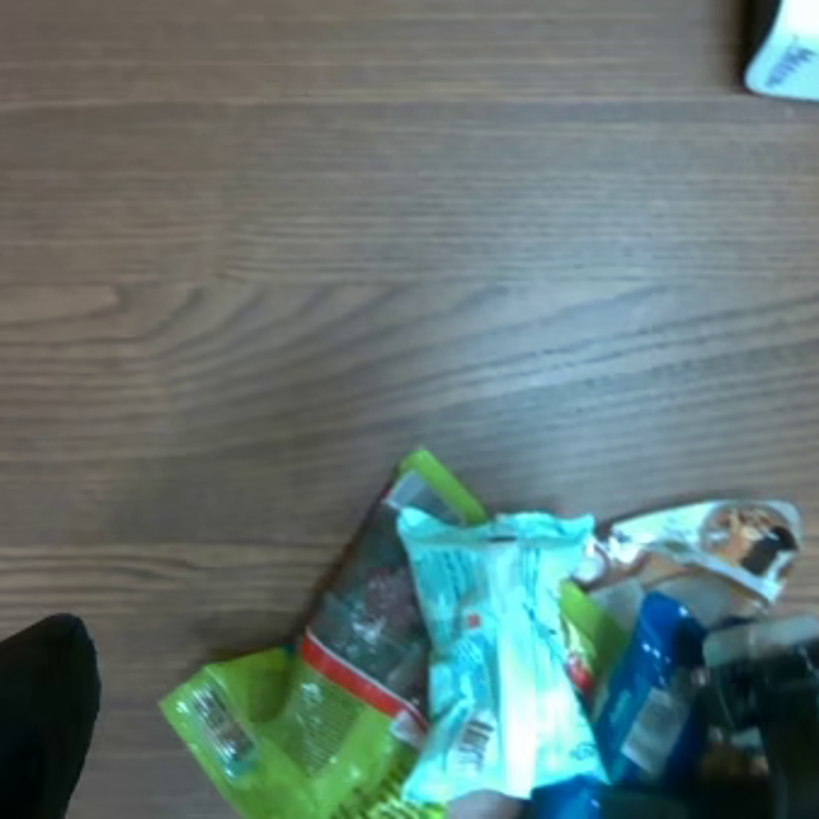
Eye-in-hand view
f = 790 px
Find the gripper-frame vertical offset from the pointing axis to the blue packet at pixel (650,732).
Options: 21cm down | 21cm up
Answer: 21cm down
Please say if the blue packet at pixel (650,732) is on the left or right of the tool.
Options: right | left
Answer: right
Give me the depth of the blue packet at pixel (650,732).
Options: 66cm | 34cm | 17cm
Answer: 34cm
